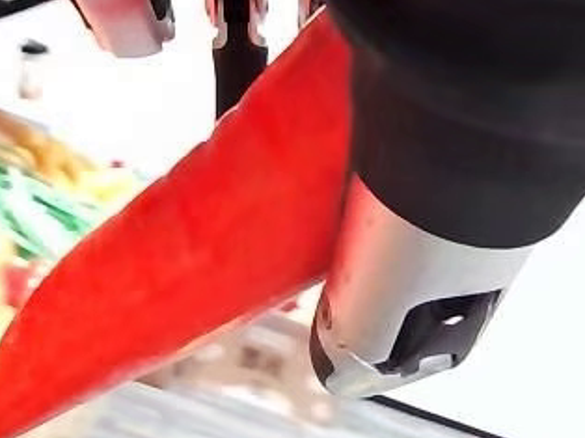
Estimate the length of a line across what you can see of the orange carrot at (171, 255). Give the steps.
True span ≈ 3.3 cm
Edge pixels: (125, 207), (234, 321)
Span in the image = √((234 − 125)² + (321 − 207)²) = 158 px
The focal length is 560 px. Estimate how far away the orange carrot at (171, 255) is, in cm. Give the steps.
Depth = focal length × true span ÷ span in the image = 560 × 3.3 ÷ 158 = 11.7 cm
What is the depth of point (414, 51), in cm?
6.0
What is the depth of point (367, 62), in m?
0.068
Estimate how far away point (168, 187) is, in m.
0.114
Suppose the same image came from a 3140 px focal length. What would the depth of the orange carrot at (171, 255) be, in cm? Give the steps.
Depth = focal length × true span ÷ span in the image = 3140 × 3.3 ÷ 158 = 65.6 cm
